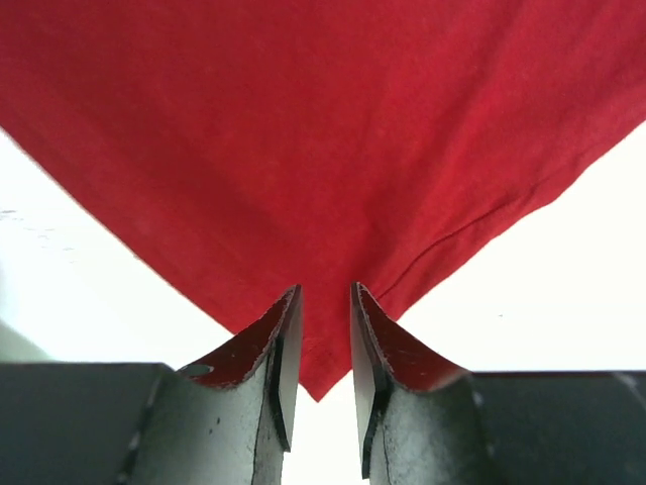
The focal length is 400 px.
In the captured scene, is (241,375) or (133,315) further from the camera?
(133,315)

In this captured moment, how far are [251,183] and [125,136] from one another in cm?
5.9

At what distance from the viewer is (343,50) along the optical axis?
0.561 feet

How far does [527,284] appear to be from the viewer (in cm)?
23.7

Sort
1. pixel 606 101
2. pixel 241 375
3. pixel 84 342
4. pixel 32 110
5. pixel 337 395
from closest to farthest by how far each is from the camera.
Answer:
pixel 241 375 → pixel 32 110 → pixel 606 101 → pixel 84 342 → pixel 337 395

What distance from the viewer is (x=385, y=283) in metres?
0.220

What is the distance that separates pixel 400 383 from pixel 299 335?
91 mm

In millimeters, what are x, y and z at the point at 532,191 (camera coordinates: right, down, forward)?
(109, -28, 211)

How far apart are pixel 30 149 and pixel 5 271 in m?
0.066

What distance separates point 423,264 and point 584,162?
100mm

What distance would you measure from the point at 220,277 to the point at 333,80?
0.371ft

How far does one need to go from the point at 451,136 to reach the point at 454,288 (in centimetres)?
8.9

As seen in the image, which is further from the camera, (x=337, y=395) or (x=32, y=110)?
(x=337, y=395)

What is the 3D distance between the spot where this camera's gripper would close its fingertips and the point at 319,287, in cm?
6.9

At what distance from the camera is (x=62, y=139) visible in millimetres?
173

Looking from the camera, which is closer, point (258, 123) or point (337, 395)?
point (258, 123)

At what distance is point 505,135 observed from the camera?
19.6 centimetres

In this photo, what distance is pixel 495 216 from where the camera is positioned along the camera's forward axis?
214mm

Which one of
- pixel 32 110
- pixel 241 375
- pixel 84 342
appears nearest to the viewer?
pixel 241 375

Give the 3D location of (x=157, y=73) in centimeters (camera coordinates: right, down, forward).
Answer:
(-7.3, -7.3, 16.8)

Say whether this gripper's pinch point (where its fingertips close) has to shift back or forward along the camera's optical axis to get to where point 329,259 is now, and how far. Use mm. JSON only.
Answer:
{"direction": "forward", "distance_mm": 64}

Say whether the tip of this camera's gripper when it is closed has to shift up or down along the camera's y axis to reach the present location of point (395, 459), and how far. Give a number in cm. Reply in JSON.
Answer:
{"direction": "down", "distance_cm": 1.7}

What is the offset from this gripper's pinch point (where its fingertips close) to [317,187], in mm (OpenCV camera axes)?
(-4, -47, 48)

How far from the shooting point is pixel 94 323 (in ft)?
0.695

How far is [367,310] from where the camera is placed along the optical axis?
0.380ft

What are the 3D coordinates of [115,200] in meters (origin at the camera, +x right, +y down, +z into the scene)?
(-0.101, -0.021, 0.187)

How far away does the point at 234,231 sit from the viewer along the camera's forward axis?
20.1 centimetres
